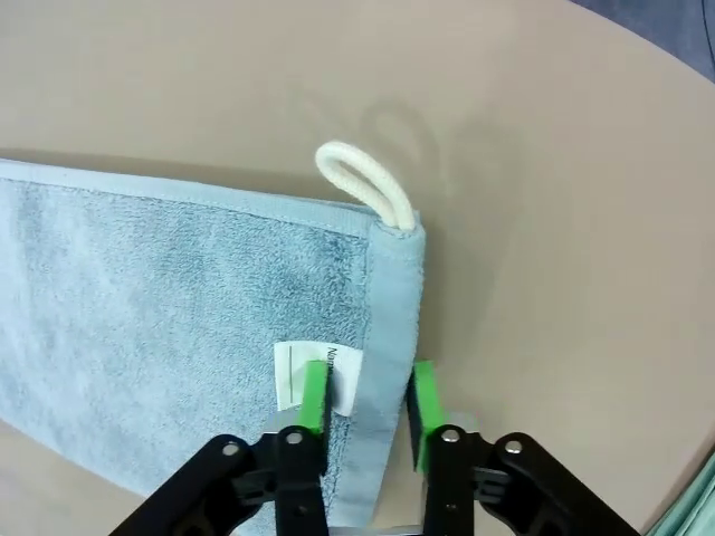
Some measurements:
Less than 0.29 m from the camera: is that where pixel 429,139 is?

yes

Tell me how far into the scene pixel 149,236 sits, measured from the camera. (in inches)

Its depth is about 5.7 in.

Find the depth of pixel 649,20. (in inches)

Pixel 649,20 sits about 4.1 in away.

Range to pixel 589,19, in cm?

Around 10.8 cm.

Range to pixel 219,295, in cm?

About 14.8 cm from the camera.

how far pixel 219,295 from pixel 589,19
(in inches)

6.8 in

